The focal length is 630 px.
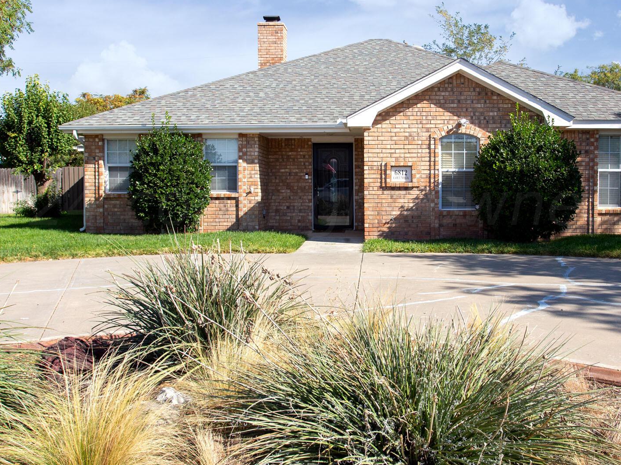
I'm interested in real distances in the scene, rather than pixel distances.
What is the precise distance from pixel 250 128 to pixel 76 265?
19.8 feet

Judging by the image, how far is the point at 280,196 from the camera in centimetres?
1748

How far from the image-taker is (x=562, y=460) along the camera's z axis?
3.09m

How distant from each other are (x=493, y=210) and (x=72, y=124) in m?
11.3

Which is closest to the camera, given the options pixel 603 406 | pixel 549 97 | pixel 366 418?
pixel 366 418

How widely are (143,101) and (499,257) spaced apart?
37.1 ft

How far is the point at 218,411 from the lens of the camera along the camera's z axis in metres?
3.92

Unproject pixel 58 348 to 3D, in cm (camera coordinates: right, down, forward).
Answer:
(-206, 95, 548)

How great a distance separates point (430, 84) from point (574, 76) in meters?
38.3

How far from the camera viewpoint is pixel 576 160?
1410 centimetres

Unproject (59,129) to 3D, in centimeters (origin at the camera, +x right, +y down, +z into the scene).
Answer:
(-663, -278, 1744)

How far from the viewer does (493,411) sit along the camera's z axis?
3.25 m

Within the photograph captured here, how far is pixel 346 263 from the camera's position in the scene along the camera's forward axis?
37.6 feet

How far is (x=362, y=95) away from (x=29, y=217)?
13.9 metres

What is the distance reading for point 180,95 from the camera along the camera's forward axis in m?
18.5

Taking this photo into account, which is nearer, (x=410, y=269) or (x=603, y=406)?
(x=603, y=406)

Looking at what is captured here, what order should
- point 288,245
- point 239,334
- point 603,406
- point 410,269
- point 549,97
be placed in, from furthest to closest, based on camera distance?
point 549,97 > point 288,245 > point 410,269 > point 239,334 > point 603,406

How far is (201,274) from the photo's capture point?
547cm

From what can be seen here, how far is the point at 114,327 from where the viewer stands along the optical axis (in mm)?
6240

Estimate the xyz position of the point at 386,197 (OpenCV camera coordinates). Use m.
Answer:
(1.82, -0.84, 14.69)

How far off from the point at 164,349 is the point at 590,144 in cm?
1319

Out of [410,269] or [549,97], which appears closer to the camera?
[410,269]

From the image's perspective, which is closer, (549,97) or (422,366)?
(422,366)
